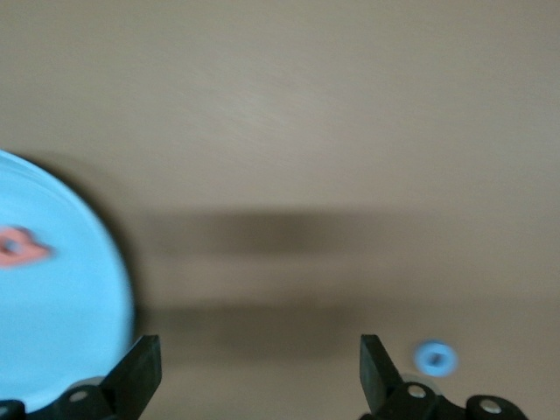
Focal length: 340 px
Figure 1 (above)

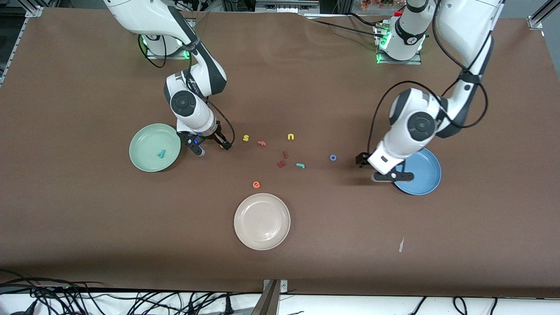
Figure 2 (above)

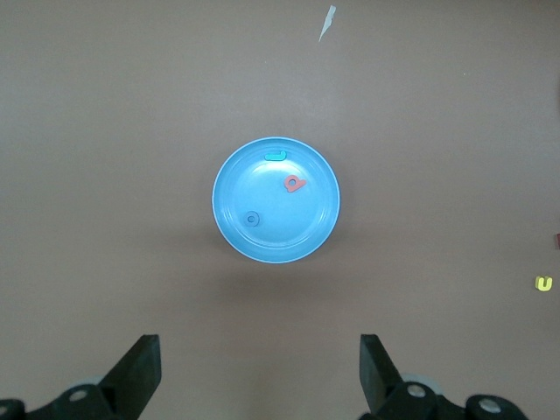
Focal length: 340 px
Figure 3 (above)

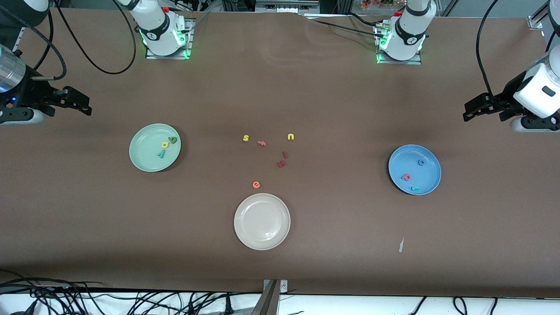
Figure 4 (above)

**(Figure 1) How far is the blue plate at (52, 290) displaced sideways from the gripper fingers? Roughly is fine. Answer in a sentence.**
To line the gripper up with the blue plate at (52, 290), it needs to move 14 cm left.

